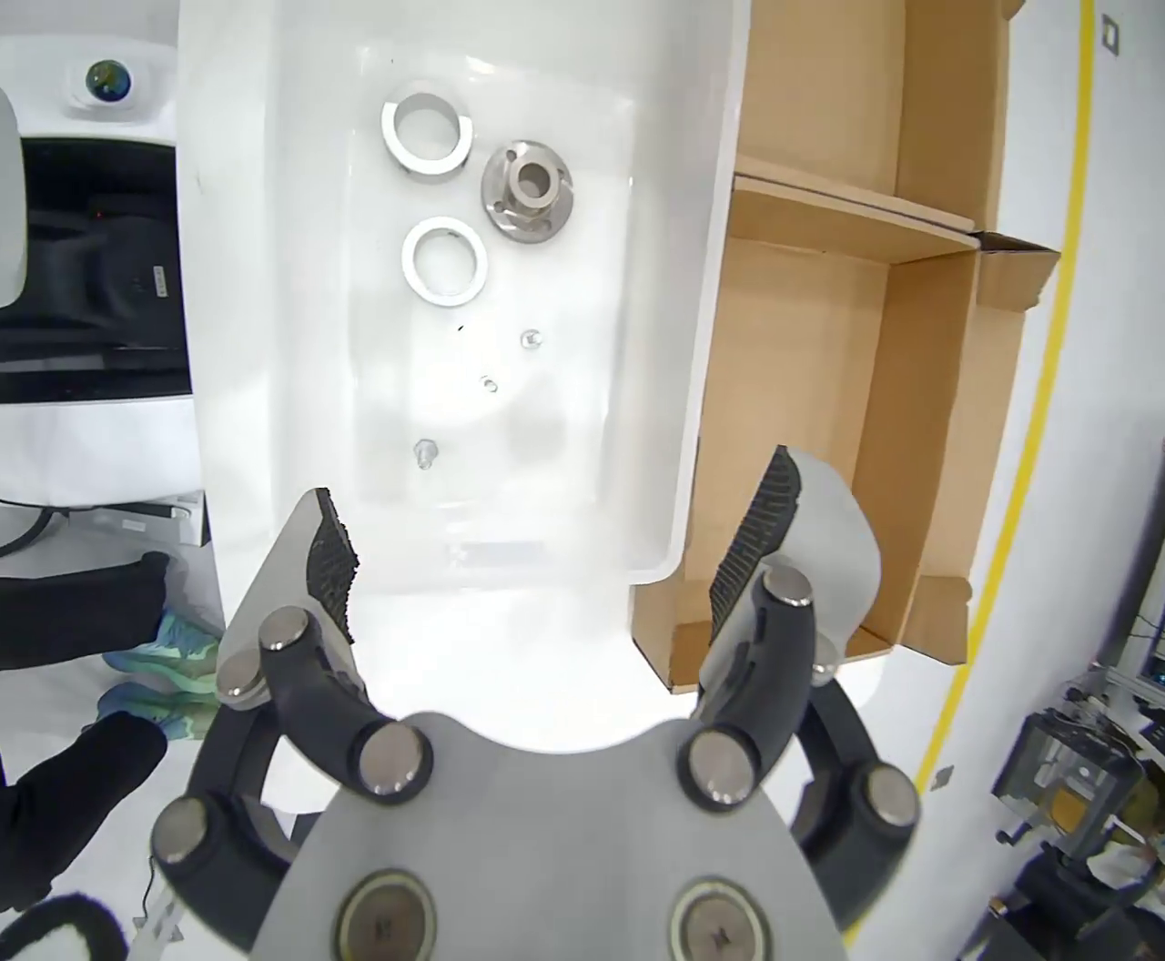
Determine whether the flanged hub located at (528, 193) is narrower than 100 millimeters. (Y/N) Y
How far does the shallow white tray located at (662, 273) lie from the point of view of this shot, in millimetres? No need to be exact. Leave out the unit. 264
